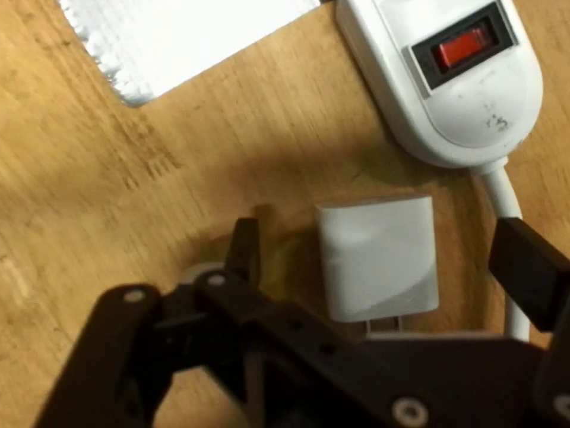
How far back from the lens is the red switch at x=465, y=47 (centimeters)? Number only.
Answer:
13.9
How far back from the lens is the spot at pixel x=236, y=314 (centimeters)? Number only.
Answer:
10.0
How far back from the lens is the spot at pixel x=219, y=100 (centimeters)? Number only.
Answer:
17.0
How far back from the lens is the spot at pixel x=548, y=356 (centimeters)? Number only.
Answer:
8.1
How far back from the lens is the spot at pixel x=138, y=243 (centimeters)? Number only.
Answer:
17.5
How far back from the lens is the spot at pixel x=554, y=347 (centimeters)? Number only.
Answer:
8.5
